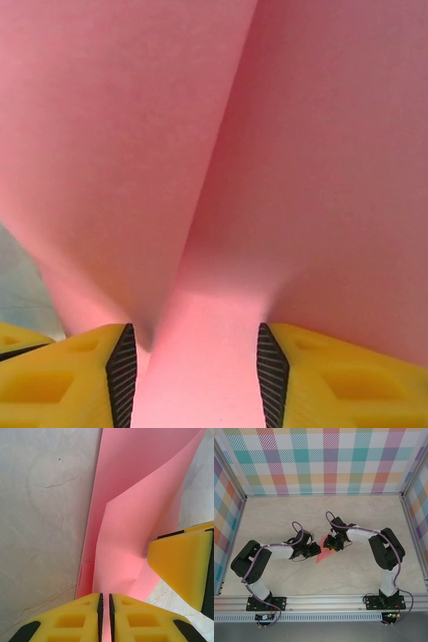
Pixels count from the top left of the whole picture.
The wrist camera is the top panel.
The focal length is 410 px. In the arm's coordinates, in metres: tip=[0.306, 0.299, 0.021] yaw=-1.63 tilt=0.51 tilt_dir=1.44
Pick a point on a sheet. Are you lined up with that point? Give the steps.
Sheet: at (226, 96)
Spot straight below the gripper: (214, 318)
Error right in the picture ≈ 0.003 m
Error up in the picture ≈ 0.055 m
Picture right, in the arm's axes = (cos(yaw), sin(yaw)) = (cos(-1.63), sin(-1.63)) = (-0.059, -0.998)
Picture up, in the arm's axes = (-sin(yaw), cos(yaw)) = (0.998, -0.059)
Move = error right × picture right + error up × picture up = 0.003 × (-0.059, -0.998) + 0.055 × (0.998, -0.059) = (0.055, -0.006) m
Target = tip + move = (0.306, 0.299) + (0.055, -0.006) = (0.361, 0.293) m
Distance to move = √(0.055² + (-0.006)²) = 0.055 m
Lined up (within 0.02 m)? 0.055 ≥ 0.02, so no
